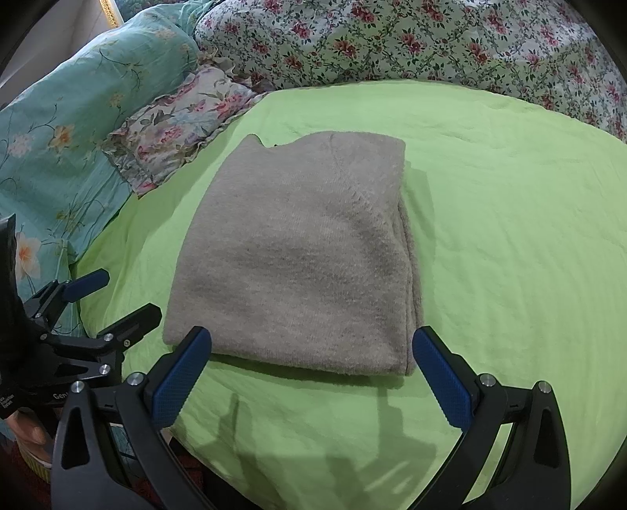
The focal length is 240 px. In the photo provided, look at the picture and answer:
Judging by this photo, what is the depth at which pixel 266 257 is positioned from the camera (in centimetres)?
19.6

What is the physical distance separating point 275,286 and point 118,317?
284 mm

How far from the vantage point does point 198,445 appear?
0.510ft

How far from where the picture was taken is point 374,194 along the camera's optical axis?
190 mm

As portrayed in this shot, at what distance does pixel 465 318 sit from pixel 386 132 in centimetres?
29.4

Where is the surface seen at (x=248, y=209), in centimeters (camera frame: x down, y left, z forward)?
(-4.8, 5.9, 22.2)

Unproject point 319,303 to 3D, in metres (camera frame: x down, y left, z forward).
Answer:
(0.032, -0.007, 0.177)

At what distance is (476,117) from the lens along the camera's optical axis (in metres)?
0.288

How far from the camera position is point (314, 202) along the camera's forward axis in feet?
0.679

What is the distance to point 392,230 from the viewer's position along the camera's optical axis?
0.570 ft

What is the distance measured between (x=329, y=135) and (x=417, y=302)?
22.7 cm

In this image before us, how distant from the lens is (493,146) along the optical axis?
0.255m

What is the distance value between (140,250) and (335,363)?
385 mm

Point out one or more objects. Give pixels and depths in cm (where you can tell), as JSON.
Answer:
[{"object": "lime-green sheet", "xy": [509, 235], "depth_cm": 19.2}, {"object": "grey knit sweater", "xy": [301, 255], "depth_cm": 18.8}, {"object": "floral ruffled pillow", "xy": [176, 121], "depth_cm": 46.8}, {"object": "red-flowered quilt", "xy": [431, 42]}, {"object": "teal floral quilt", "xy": [58, 137]}]

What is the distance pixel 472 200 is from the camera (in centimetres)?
22.9

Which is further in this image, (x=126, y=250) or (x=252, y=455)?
(x=126, y=250)
